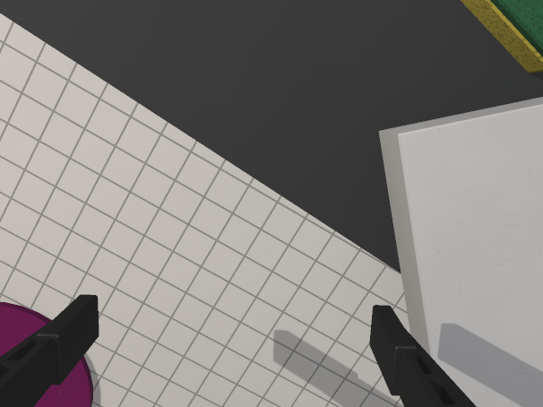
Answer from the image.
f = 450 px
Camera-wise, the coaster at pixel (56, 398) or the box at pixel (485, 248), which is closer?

the box

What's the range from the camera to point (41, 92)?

20.9 cm

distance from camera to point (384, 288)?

22.9 cm

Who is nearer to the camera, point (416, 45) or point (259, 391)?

point (416, 45)

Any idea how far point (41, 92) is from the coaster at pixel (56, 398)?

15.7 cm

